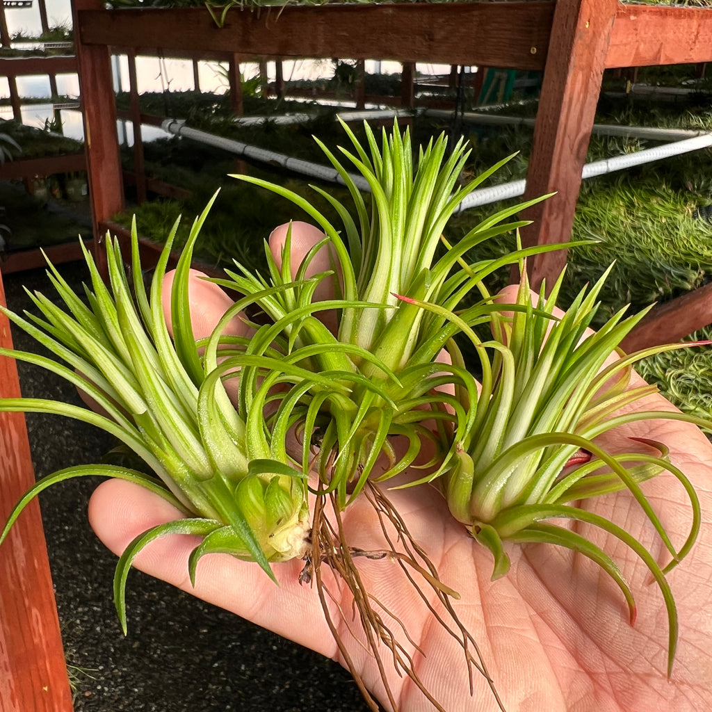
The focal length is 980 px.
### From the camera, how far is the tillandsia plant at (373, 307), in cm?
22.9 centimeters

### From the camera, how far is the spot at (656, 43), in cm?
29.7 centimeters

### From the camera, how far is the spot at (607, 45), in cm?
27.8 centimeters

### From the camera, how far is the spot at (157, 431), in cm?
21.3 centimeters

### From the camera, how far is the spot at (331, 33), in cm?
34.2 centimeters

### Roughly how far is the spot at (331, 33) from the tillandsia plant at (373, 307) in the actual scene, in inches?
6.0 inches

